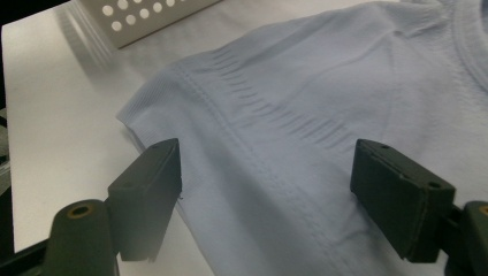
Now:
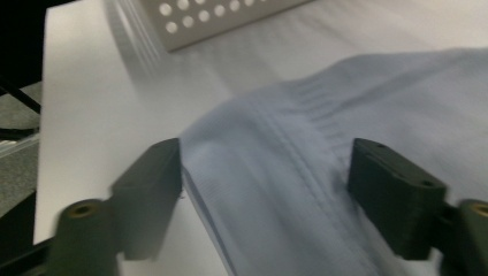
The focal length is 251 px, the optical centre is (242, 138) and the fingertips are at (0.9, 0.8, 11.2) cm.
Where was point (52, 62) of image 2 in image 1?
[12, 70]
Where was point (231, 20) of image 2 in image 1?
[170, 14]
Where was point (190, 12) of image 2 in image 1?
[130, 10]
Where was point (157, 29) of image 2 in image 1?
[103, 28]
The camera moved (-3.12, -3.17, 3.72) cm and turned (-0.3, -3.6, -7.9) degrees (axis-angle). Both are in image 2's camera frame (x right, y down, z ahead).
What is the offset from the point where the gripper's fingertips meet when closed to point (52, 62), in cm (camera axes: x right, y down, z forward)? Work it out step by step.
Same point in image 1: (12, 70)
Lens distortion: small, but the point shifts too little to triangulate reliably
Depth ~ 24.5 cm
Right of the camera ~ -18.9 cm
Down from the camera ~ -7.5 cm
From the fingertips = (right, down, depth) - fingertips = (-18.9, -7.5, 24.5) - (0.9, 0.8, 11.2) = (-19.8, -8.3, 13.3) cm
Would closing now pinch that exact spot? no
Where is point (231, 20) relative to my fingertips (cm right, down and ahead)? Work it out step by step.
Same point in image 1: (170, 14)
Lens distortion: small
Corrected for the turn = (170, 14) rotated by (0.3, 3.6, 7.9) degrees = (204, 7)
Disparity in x = 204 - 231 = -27 px
Pixels from centre = 204 - 242 = -38 px
Depth = (focal length * move right - pixels from centre * move ahead) / disparity = (251 * (-3.12) - (-38) * 3.72) / (-27) = (-783.12 - (-141.36)) / (-27) = -641.76 / (-27) = 23.8 cm
Right of the camera = (x - centre x) * depth / focal length = (231 - 242) * 23.8 / 251 = -1.0 cm
Down from the camera = (y - centre y) * depth / focal length = (20 - 138) * 23.8 / 251 = -11.2 cm
From the fingertips = (right, down, depth) - fingertips = (-1.0, -11.2, 23.8) - (0.9, 0.8, 11.2) = (-1.9, -12.0, 12.6) cm
Would closing now pinch that exact spot? no
